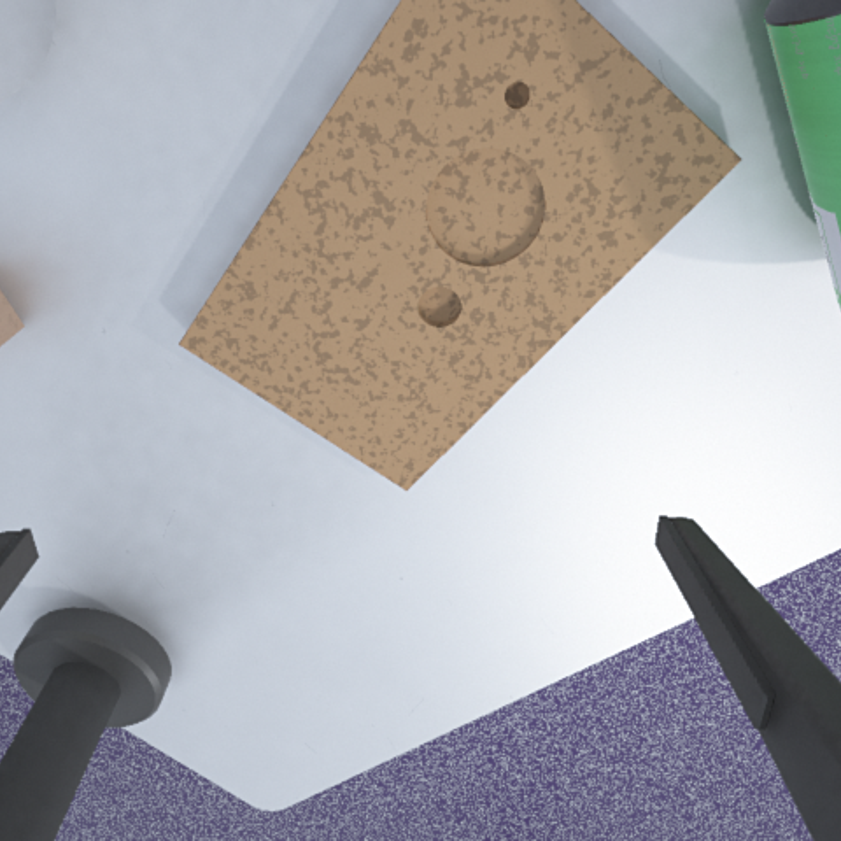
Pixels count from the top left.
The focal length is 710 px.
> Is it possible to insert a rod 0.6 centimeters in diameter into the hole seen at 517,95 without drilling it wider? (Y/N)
Y
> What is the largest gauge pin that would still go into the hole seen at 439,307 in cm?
1.7 centimeters
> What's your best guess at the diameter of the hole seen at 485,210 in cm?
4.3 centimeters
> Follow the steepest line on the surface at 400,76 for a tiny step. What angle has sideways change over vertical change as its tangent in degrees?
90°
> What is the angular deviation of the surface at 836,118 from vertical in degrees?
27°
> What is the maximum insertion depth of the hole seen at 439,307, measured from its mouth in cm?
0.5 centimeters
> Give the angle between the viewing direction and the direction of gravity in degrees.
33°
